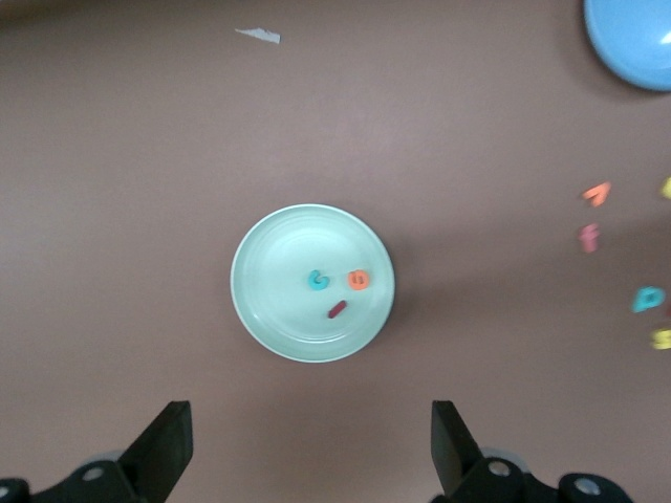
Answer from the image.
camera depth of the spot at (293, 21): 0.464m
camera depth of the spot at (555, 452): 0.537m
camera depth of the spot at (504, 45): 0.457m
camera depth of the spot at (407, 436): 0.544m
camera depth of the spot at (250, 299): 0.508m
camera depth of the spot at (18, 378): 0.559m
